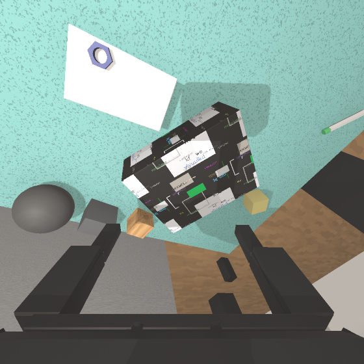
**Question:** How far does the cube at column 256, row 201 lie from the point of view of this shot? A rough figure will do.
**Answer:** From the lens, the cube at column 256, row 201 is about 13 in away.

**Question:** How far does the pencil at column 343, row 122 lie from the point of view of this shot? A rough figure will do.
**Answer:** From the lens, the pencil at column 343, row 122 is about 12 in away.

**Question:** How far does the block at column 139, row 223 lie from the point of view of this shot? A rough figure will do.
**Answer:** From the lens, the block at column 139, row 223 is about 11 in away.

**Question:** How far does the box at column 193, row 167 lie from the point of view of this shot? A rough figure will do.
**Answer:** From the lens, the box at column 193, row 167 is about 8 in away.

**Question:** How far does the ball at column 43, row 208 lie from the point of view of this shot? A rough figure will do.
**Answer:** From the lens, the ball at column 43, row 208 is about 8 in away.

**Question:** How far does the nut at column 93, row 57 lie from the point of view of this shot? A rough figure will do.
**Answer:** From the lens, the nut at column 93, row 57 is about 5 in away.

